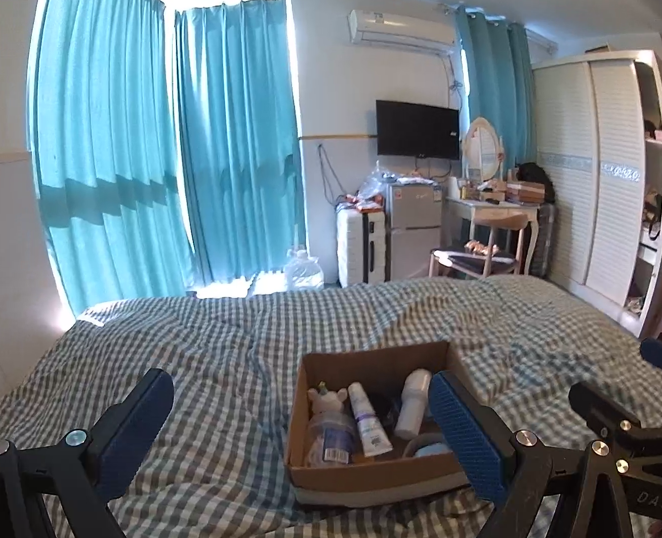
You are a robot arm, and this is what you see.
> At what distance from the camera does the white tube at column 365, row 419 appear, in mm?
353
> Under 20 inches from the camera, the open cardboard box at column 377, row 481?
yes
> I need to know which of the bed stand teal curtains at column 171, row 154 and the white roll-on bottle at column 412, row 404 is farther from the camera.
bed stand teal curtains
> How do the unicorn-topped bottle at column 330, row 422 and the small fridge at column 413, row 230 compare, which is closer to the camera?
unicorn-topped bottle
